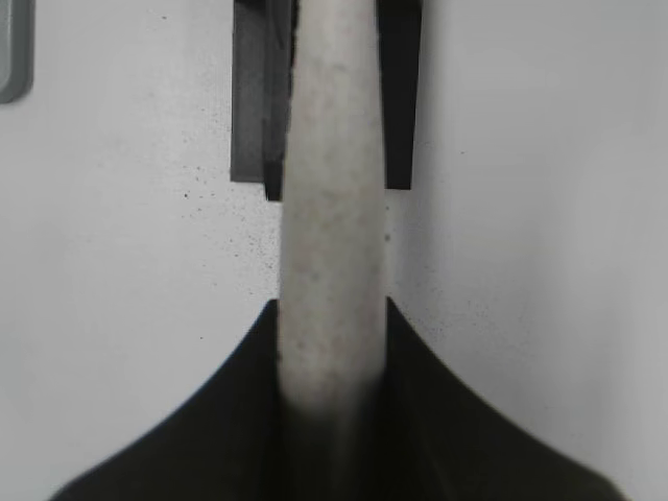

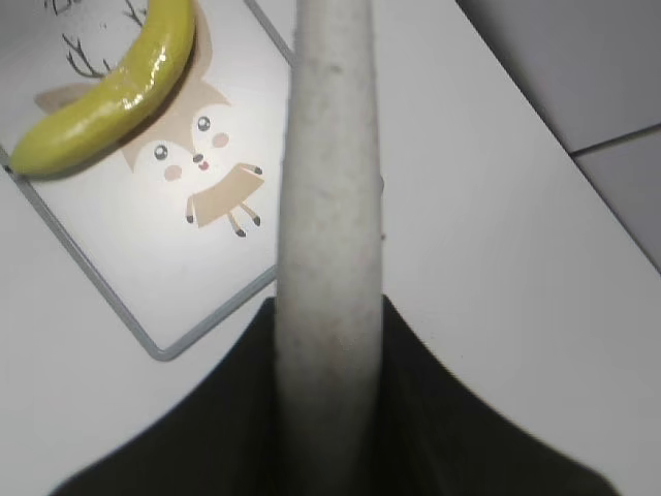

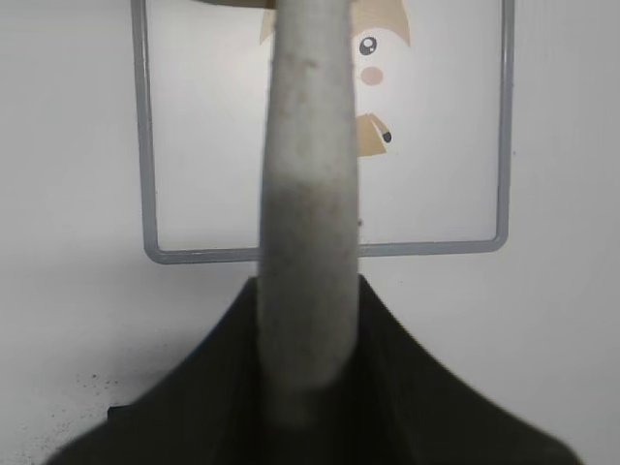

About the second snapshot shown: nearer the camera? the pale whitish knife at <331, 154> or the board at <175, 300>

The pale whitish knife.

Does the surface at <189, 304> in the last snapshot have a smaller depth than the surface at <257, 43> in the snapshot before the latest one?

Yep.

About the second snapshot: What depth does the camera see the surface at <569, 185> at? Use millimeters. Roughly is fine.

Approximately 443 millimetres.

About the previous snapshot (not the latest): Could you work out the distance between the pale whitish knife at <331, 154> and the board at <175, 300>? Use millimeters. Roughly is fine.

Approximately 325 millimetres.

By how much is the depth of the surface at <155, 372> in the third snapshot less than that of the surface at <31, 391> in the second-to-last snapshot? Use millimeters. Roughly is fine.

72 millimetres.

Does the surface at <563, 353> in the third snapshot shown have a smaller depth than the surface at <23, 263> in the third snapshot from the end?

Nope.

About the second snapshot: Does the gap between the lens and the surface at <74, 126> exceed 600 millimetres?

Nope.

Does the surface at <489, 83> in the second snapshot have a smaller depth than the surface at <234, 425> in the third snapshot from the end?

Nope.

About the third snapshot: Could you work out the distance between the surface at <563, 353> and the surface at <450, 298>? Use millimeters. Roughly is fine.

Approximately 88 millimetres.

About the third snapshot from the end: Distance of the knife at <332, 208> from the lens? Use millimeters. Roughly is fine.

Approximately 84 millimetres.

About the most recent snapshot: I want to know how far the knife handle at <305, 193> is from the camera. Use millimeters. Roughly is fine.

Approximately 84 millimetres.

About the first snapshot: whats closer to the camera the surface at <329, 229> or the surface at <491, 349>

The surface at <329, 229>.

